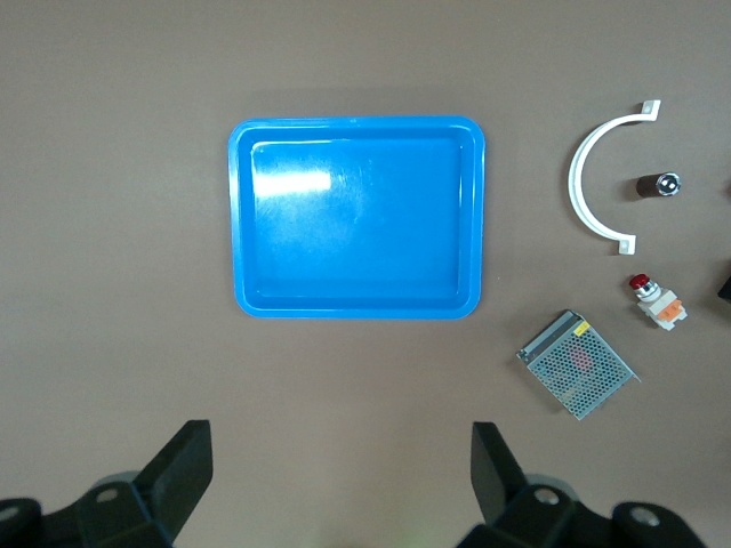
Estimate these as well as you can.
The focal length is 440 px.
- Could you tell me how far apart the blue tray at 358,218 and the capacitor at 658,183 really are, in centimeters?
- 38.3 cm.
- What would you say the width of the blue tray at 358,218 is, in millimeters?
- 336 mm.
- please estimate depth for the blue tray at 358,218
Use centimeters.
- 61.0 cm.
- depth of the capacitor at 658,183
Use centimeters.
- 54.6 cm.
